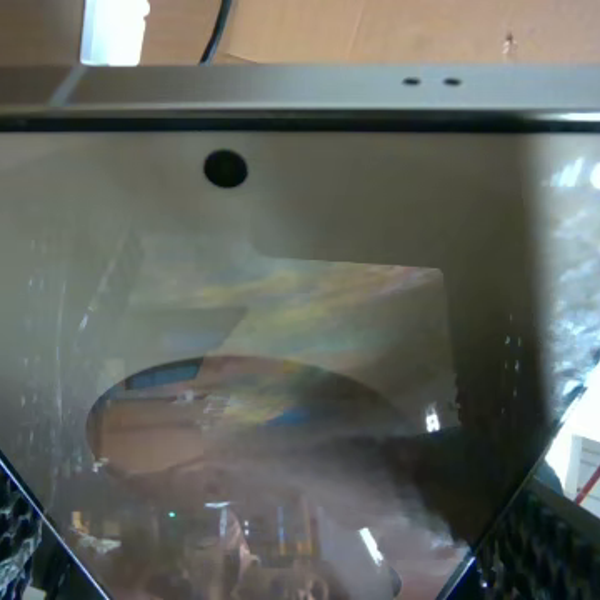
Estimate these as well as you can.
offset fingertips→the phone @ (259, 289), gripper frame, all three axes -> right: 0.1 cm; up: 4.6 cm; back: 1.3 cm
